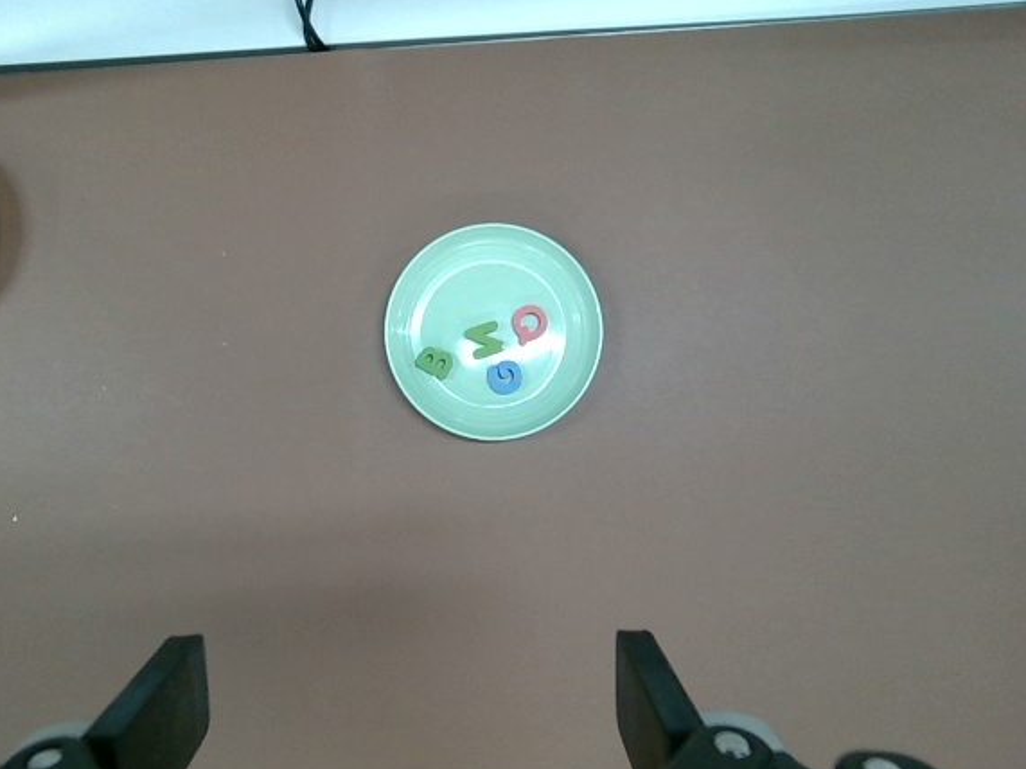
The real width of the green plate is roughly 7.8 in.
The z-distance from the camera to the green plate is 25.6 in.
